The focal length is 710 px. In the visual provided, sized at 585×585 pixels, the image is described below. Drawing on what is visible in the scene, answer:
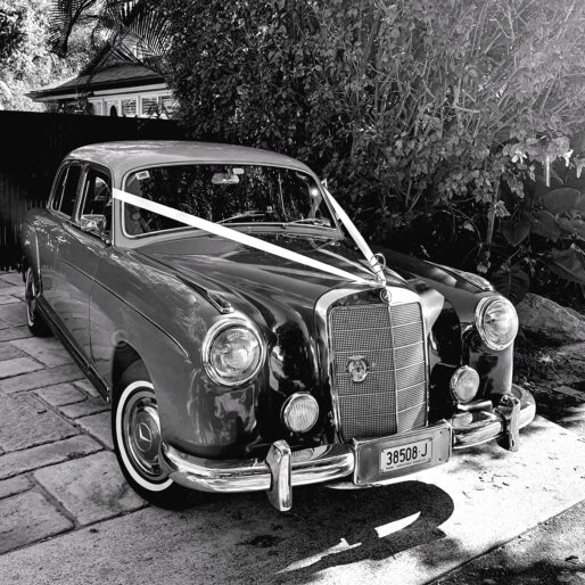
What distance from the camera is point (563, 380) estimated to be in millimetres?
6067

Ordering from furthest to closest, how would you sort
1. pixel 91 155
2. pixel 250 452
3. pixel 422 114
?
pixel 422 114 > pixel 91 155 > pixel 250 452

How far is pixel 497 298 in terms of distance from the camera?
3.88 m

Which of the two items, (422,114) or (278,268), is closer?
(278,268)

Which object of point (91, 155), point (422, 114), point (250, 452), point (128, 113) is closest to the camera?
point (250, 452)

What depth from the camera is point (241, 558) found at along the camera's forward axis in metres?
3.24

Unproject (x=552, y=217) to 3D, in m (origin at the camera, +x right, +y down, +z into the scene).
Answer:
(2.65, -0.76, 7.31)

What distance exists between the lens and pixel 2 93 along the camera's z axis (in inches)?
737

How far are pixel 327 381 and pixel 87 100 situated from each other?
20.6 metres

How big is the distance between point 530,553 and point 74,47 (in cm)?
3221

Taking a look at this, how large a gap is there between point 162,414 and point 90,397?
1939 mm

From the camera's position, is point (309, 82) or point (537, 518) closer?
point (537, 518)

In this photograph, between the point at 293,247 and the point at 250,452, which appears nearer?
the point at 250,452

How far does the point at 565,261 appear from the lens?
7.26 meters

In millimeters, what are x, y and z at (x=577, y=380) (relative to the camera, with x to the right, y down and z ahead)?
(2434, 754, 6093)

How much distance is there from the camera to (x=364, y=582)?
10.1 feet

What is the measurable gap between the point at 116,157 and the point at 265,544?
254 centimetres

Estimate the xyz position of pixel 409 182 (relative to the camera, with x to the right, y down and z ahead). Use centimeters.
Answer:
(106, -100, 651)

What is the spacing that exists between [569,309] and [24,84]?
19055mm

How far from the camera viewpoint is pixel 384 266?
387 centimetres

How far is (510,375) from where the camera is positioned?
12.8ft

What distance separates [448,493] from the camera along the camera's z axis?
3915mm

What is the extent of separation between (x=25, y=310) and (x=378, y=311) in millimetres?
4987
